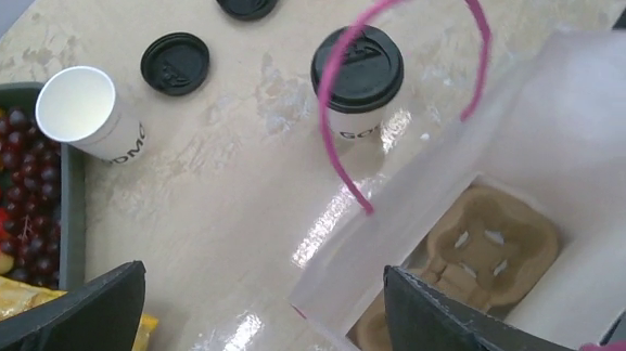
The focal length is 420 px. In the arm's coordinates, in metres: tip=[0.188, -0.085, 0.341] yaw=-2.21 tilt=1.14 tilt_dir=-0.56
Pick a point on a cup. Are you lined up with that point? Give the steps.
Cup: at (79, 112)
Spot straight below the gripper: (326, 316)
Error right in the picture: about -0.246 m
Error up in the picture: about 0.205 m
Picture right, in the arm's axes = (cos(yaw), sin(yaw)) = (cos(-2.21), sin(-2.21)) = (-0.597, -0.803)
Picture up, in the arm's axes = (-sin(yaw), cos(yaw)) = (0.803, -0.597)
Move = error right * picture right + error up * picture up = -0.246 * (-0.597, -0.803) + 0.205 * (0.803, -0.597) = (0.311, 0.075) m
Target = tip + move = (0.188, -0.085) + (0.311, 0.075) = (0.499, -0.010) m
Length of the move = sqrt(0.311^2 + 0.075^2) = 0.320 m
Lined up (within 0.02 m)? 0.320 >= 0.02, so no
